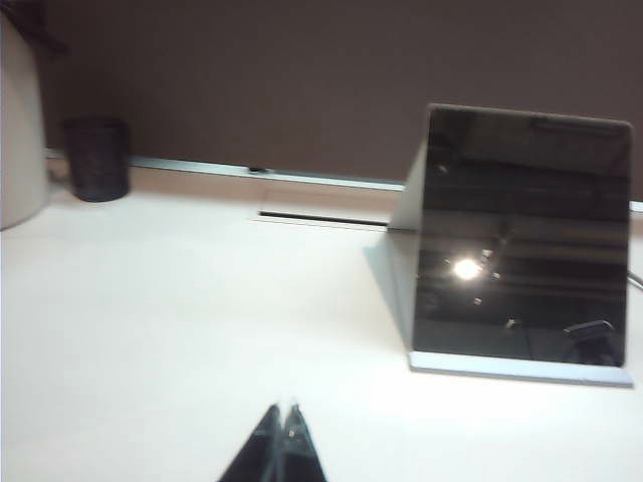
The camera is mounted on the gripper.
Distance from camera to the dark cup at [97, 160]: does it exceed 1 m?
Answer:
No.
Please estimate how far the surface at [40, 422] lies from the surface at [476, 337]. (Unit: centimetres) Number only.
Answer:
34.5
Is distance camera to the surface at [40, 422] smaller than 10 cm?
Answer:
No.
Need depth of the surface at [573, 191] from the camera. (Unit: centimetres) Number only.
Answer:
42.8
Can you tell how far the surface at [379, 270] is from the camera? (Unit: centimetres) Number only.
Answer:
51.7
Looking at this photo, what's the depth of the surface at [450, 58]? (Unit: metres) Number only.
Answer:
0.618
